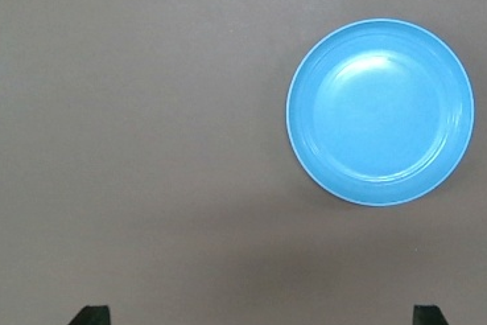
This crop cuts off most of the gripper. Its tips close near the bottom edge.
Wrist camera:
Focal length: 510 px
<question>How far sideways, vertically and forward or back is the blue plate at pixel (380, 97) from the tool tip?
(a) 10 centimetres right / 6 centimetres down / 40 centimetres forward
(b) 10 centimetres right / 6 centimetres up / 40 centimetres forward
(c) 10 centimetres left / 6 centimetres down / 40 centimetres forward
(d) 10 centimetres left / 6 centimetres up / 40 centimetres forward</question>
<answer>b</answer>
